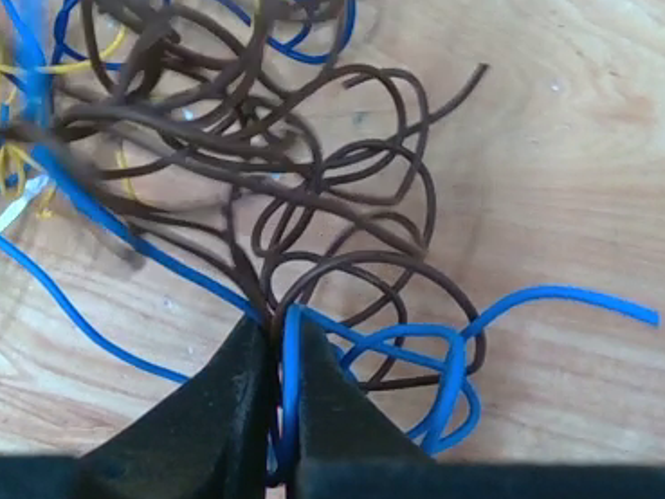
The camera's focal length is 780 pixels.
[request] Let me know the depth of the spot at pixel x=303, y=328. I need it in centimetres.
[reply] roughly 13.1 cm
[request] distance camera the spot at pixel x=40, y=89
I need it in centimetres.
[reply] roughly 20.3 cm
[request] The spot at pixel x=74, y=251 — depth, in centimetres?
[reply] roughly 19.7 cm
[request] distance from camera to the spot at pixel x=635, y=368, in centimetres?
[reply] roughly 16.9 cm
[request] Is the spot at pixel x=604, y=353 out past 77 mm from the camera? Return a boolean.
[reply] true
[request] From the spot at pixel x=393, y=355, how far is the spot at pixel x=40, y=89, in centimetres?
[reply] roughly 11.6 cm
